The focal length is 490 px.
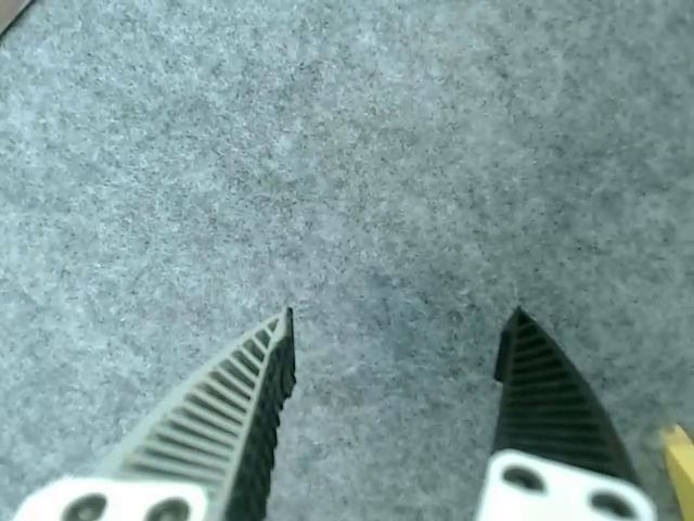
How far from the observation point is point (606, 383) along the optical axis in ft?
0.583

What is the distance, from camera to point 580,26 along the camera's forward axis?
6.82 inches

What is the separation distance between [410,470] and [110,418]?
0.107 m

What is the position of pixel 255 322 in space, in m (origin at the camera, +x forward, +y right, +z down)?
(0.173, -0.032, 0.021)

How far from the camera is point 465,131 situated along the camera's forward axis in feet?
0.561

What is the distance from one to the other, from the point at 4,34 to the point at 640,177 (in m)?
0.224

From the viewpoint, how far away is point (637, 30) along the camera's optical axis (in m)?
0.175

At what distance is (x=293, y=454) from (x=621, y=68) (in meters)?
0.180

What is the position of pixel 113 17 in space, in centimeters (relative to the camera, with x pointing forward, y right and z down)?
(16.4, -7.8, -8.1)

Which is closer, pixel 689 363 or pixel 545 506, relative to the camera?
pixel 545 506

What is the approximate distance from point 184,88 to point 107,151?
3.4 cm

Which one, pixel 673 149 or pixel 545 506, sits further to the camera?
pixel 673 149

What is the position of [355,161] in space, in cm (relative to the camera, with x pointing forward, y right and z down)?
(17.0, 0.3, -3.5)

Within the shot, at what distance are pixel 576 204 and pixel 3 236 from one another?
19.8cm

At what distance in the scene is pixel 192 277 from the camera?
0.171 metres

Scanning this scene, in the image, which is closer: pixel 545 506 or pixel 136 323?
pixel 545 506

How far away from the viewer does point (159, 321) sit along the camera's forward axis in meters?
0.171

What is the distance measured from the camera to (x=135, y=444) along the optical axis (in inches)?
3.29

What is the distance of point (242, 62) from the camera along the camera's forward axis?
0.548 feet

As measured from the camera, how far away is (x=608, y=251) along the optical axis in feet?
0.577

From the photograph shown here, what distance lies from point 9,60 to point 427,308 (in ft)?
0.542
